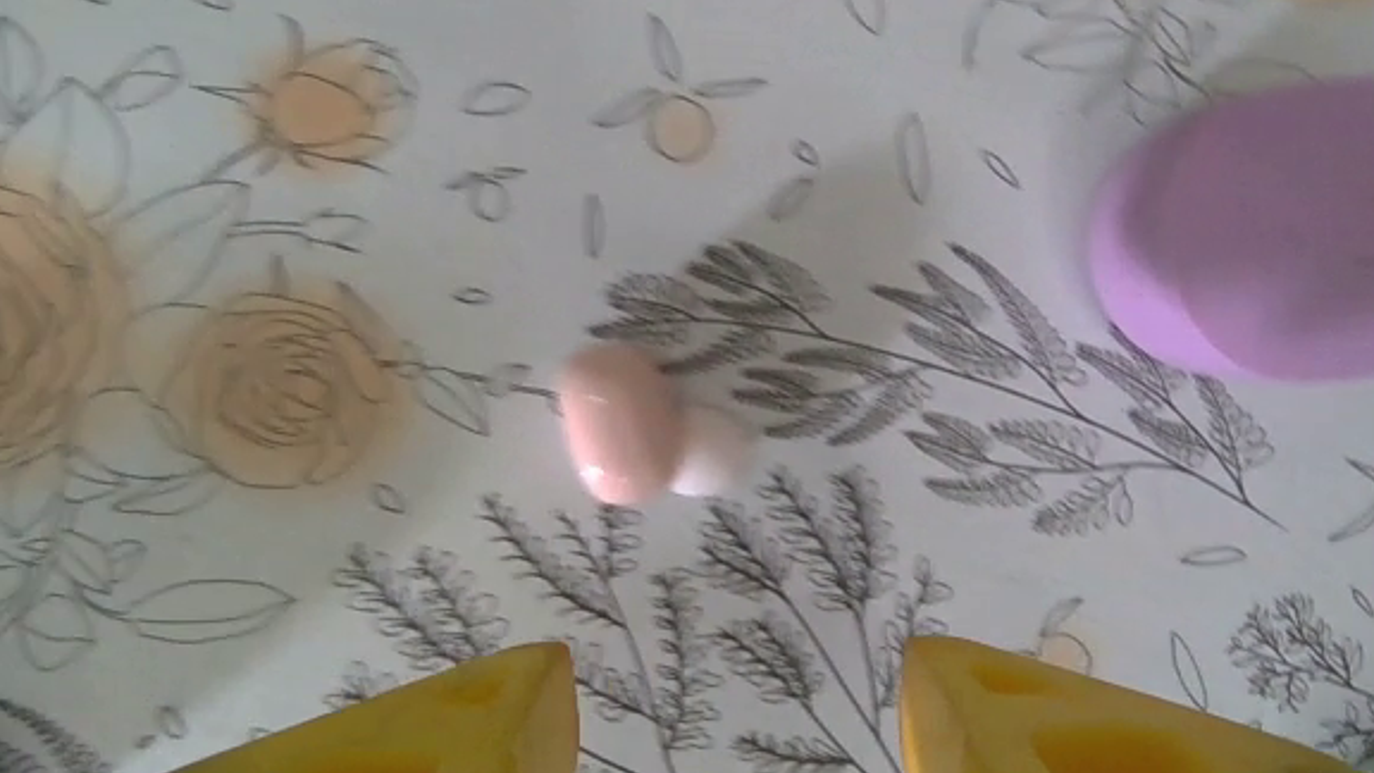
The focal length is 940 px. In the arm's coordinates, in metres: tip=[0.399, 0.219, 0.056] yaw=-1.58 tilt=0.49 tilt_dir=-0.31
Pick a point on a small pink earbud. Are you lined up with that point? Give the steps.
Small pink earbud: at (640, 444)
Where the gripper would land: (693, 589)
Gap right in the picture ≈ -0.007 m
Gap up in the picture ≈ 0.021 m
Picture right, in the arm's axes = (cos(yaw), sin(yaw)) = (cos(-1.58), sin(-1.58)) = (-0.009, -1.000)
Picture up, in the arm's axes = (-sin(yaw), cos(yaw)) = (1.000, -0.009)
Move = gap right * picture right + gap up * picture up = -0.007 * (-0.009, -1.000) + 0.021 * (1.000, -0.009) = (0.021, 0.007) m
Target = tip + move = (0.399, 0.219) + (0.021, 0.007) = (0.420, 0.226) m
Distance to move = sqrt(0.021^2 + 0.007^2) = 0.022 m
Lined up (within 0.02 m)? 0.022 >= 0.02, so no
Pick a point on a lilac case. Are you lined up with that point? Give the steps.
Lilac case: at (1291, 235)
Where the gripper would land: (693, 589)
Gap right in the picture ≈ 0.075 m
Gap up in the picture ≈ 0.047 m
Picture right, in the arm's axes = (cos(yaw), sin(yaw)) = (cos(-1.58), sin(-1.58)) = (-0.009, -1.000)
Picture up, in the arm's axes = (-sin(yaw), cos(yaw)) = (1.000, -0.009)
Move = gap right * picture right + gap up * picture up = 0.075 * (-0.009, -1.000) + 0.047 * (1.000, -0.009) = (0.046, -0.075) m
Target = tip + move = (0.399, 0.219) + (0.046, -0.075) = (0.445, 0.144) m
Distance to move = sqrt(0.046^2 + (-0.075)^2) = 0.088 m
Lined up (within 0.02 m)? 0.088 >= 0.02, so no
